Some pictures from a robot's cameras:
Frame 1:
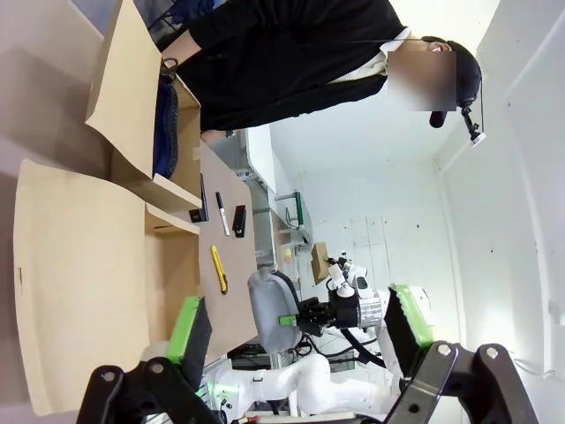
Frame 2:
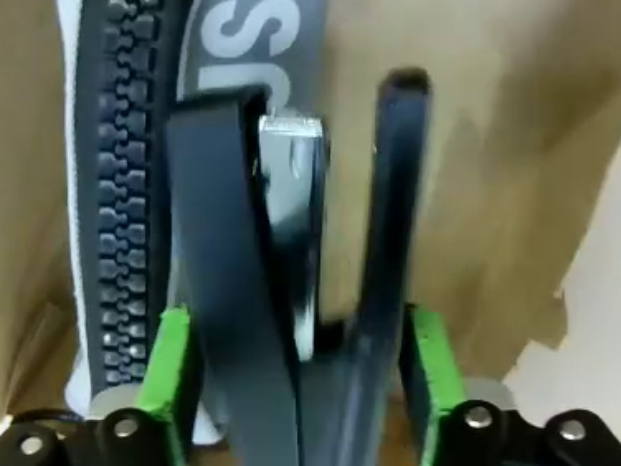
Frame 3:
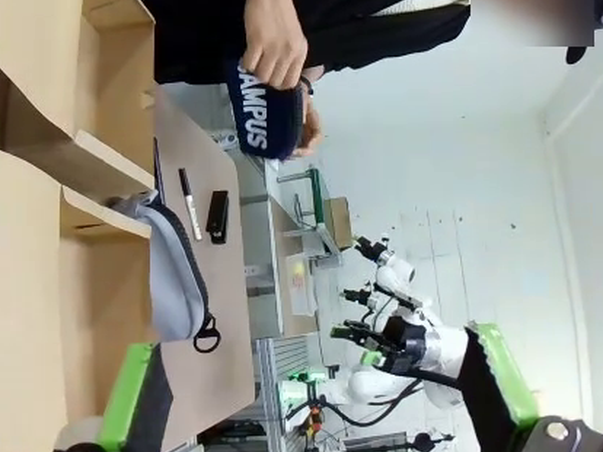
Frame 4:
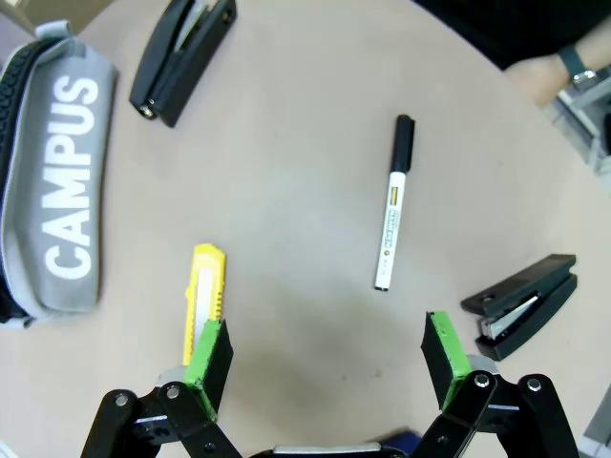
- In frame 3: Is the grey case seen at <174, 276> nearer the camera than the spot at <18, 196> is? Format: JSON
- {"result": false}
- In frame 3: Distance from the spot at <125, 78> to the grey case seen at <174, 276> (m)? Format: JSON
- {"result_m": 0.27}
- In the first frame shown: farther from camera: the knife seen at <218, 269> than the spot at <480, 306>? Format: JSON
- {"result": false}
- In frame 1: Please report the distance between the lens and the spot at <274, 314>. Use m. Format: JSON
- {"result_m": 0.71}
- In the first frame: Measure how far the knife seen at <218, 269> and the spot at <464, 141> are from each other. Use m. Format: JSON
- {"result_m": 2.77}
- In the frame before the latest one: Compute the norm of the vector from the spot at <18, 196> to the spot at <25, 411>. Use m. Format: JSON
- {"result_m": 0.16}
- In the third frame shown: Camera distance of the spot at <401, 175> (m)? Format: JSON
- {"result_m": 3.46}
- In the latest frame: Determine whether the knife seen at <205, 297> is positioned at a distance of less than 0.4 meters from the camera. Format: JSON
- {"result": true}
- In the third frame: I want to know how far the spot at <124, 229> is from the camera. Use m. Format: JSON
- {"result_m": 0.54}
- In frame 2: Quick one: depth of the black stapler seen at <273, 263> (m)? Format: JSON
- {"result_m": 0.16}
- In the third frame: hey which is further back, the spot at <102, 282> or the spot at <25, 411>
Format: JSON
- {"result": "spot at <102, 282>"}
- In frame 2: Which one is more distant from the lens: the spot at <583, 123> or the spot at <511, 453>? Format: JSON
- {"result": "spot at <583, 123>"}
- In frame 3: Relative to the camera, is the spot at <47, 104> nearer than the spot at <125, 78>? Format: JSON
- {"result": true}
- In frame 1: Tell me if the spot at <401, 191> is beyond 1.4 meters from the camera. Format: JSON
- {"result": true}
